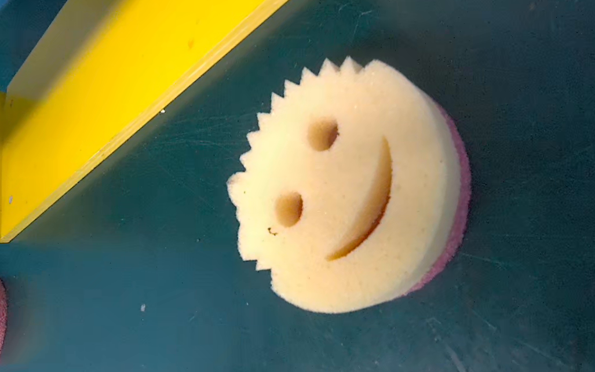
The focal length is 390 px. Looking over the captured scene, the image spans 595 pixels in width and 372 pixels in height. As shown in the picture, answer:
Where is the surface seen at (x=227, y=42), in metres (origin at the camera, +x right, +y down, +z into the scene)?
(-0.048, -0.092, 0.261)

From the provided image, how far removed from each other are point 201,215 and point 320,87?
0.134 meters

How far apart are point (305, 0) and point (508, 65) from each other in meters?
0.123

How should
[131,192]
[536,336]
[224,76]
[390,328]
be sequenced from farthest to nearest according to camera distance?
[131,192], [224,76], [390,328], [536,336]

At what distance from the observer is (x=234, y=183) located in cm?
19.7

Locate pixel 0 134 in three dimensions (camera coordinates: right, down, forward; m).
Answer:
(-0.395, -0.064, 0.491)

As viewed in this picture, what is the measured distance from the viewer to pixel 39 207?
40.6 cm

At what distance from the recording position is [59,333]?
1.198 ft

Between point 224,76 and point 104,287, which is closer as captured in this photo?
point 224,76

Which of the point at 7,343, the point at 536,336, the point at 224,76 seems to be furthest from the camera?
the point at 7,343

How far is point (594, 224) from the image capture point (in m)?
0.146

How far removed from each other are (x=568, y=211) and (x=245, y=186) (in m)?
0.132

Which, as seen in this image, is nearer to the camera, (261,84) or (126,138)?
(261,84)

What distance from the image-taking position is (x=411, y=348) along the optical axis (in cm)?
17.7

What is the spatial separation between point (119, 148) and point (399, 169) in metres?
0.279

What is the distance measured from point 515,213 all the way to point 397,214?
0.051 meters

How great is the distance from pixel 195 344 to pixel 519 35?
0.239 meters

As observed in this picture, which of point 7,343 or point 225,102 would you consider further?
point 7,343

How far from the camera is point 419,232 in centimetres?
14.1

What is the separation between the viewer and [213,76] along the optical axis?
10.92 inches

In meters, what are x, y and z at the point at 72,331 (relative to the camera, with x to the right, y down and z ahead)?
(-0.209, 0.125, 0.351)

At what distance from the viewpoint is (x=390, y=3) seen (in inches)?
7.97

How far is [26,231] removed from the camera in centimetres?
44.2
